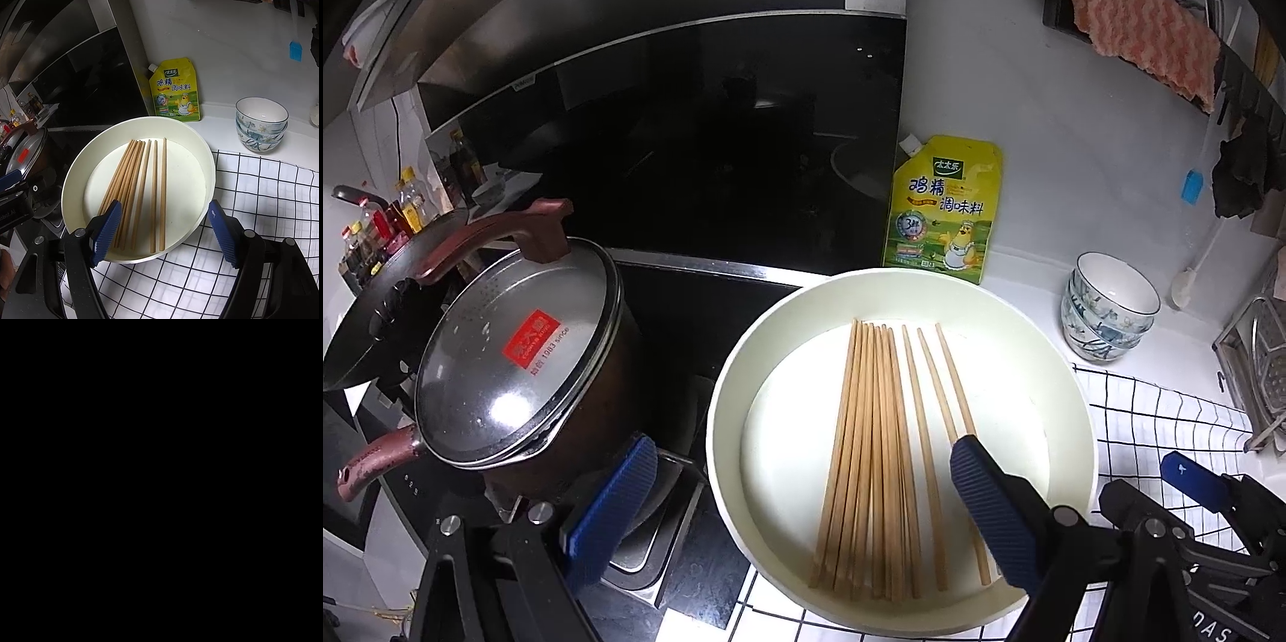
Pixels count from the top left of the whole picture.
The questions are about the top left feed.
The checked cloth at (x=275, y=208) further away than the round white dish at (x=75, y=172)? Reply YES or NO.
NO.
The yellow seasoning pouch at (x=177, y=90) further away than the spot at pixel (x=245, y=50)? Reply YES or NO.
YES.
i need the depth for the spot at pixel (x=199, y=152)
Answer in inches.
About 10.7 in.
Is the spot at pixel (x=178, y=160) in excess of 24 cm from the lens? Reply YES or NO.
YES.
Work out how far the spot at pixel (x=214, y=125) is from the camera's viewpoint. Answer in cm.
About 38.0 cm.
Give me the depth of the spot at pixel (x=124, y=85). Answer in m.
About 0.332 m.
